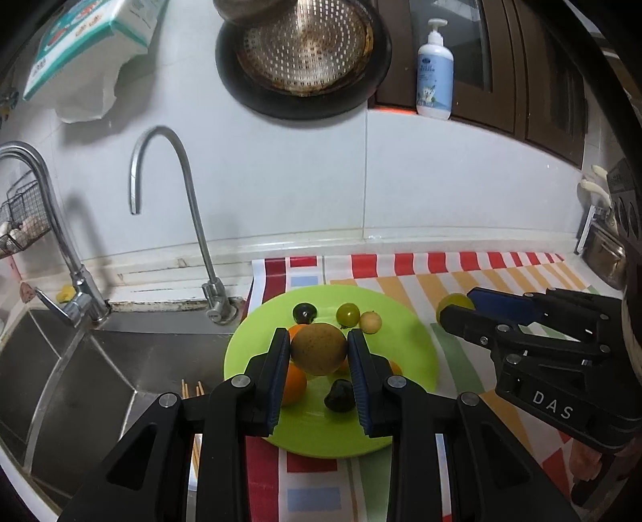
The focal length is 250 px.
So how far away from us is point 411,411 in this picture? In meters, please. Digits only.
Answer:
0.059
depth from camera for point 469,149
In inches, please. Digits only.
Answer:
12.3
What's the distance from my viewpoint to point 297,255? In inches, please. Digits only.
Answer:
14.9
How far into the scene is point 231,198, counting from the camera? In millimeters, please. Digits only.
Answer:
338
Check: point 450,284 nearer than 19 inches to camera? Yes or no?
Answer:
Yes.
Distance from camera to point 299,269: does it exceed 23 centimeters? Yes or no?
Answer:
Yes.
